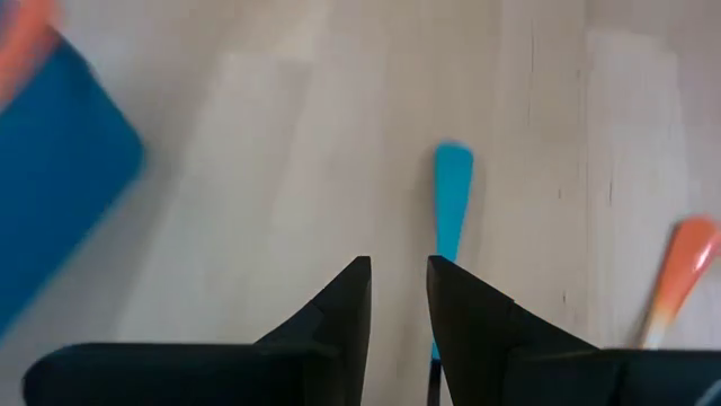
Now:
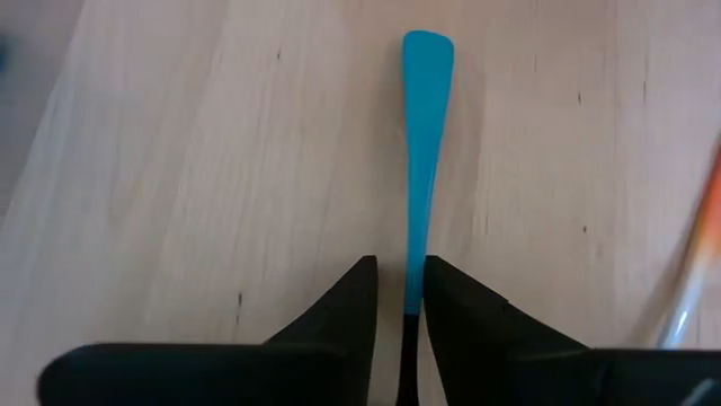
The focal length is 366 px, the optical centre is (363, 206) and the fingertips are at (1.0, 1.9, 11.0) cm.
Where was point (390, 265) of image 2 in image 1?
[418, 327]
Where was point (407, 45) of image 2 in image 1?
[438, 151]
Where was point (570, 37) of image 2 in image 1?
[553, 152]
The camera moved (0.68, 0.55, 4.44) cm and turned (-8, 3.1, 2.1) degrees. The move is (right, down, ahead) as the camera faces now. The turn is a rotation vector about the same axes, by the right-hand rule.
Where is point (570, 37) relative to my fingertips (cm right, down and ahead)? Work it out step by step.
Match in image 1: (553, 152)
Lens distortion: small
Without the rotation = (553, 152) rotated by (8, -3.1, -2.1) degrees = (531, 94)
Shift in y = 94 - 37 = 57 px
Pixels from centre = 94 - 206 = -112 px
Depth = (focal length × move down - pixels from centre × move ahead) / shift = (366 × 0.55 - (-112) × 4.44) / 57 = (201.3 - (-497.28)) / 57 = 698.58 / 57 = 12.3 cm
Right of the camera = (x - centre x) × depth / focal length = (570 - 363) × 12.3 / 366 = 7.0 cm
Down from the camera = (y - centre y) × depth / focal length = (37 - 206) × 12.3 / 366 = -5.7 cm
Offset = (right, down, depth) - fingertips = (7.0, -5.7, 12.3) - (1.0, 1.9, 11.0) = (6.0, -7.6, 1.3) cm
Between the fingers? no
